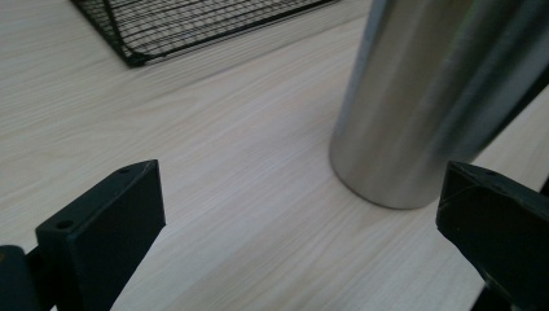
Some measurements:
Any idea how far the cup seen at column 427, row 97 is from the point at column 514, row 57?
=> Somewhere around 3.3 centimetres.
